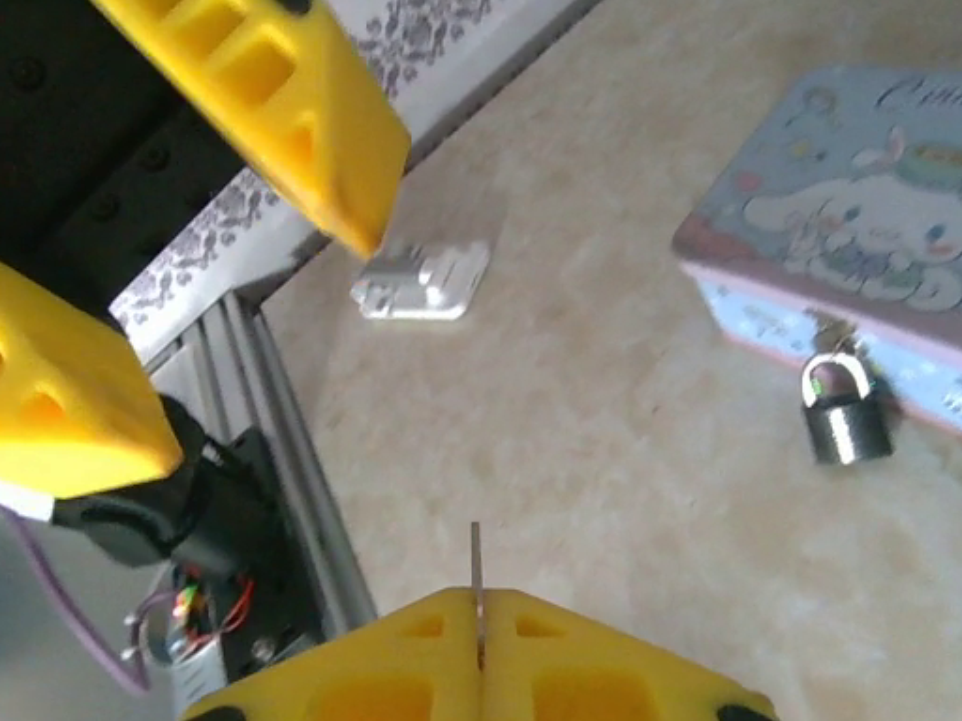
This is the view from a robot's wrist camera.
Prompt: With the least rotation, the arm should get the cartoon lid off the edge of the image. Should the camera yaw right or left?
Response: left

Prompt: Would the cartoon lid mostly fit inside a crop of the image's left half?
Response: no

